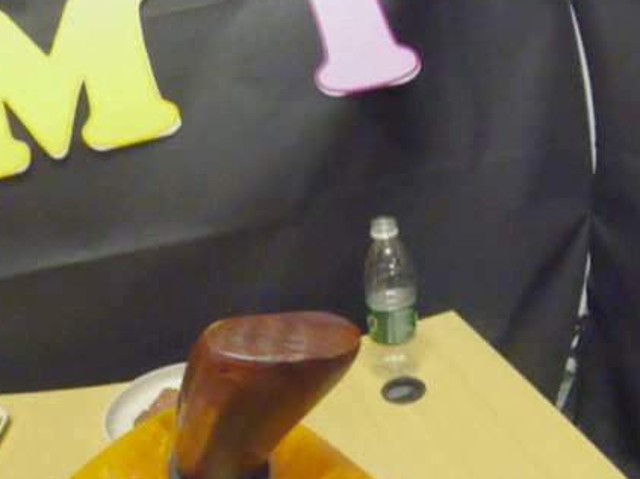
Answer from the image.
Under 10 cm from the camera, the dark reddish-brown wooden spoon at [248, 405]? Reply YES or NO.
YES
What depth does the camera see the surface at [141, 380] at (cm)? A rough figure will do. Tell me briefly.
It's 59 cm away.
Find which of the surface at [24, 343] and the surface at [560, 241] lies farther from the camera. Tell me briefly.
The surface at [560, 241] lies farther out.
